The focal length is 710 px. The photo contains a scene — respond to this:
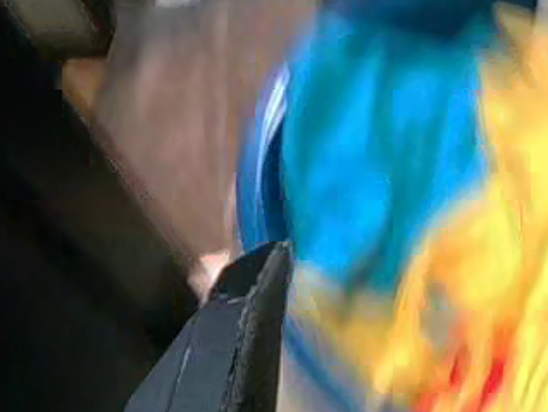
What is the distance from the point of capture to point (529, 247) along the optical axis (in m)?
0.33

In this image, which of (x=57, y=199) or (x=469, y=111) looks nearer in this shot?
(x=469, y=111)

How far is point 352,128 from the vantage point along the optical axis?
1.108 feet

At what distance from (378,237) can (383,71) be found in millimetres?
87

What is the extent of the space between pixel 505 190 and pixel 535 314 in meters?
0.07

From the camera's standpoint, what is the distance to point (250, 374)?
0.08 m

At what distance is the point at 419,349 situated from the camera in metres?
0.32

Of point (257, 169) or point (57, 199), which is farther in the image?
point (57, 199)

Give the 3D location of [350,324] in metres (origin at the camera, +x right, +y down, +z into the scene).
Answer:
(0.035, 0.053, 0.314)

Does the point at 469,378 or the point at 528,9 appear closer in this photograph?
the point at 469,378

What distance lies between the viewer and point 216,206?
0.92 meters

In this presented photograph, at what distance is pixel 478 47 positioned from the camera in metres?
0.38

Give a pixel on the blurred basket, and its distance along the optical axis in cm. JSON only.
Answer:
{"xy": [267, 157], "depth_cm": 31.7}

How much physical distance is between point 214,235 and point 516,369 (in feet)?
2.06

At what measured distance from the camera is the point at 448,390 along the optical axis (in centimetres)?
30.8

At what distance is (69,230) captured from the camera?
455 mm

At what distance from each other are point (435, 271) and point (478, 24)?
148 mm

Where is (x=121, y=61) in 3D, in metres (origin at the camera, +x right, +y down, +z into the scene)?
(-0.231, -0.222, 1.104)
